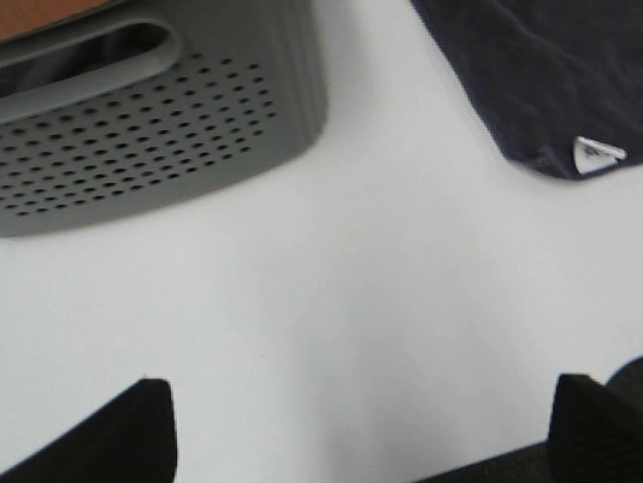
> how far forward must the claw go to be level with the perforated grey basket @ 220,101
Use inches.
The perforated grey basket @ 220,101 is 7.3 in ahead.
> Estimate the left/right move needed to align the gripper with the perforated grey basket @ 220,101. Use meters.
Around 0.063 m left.
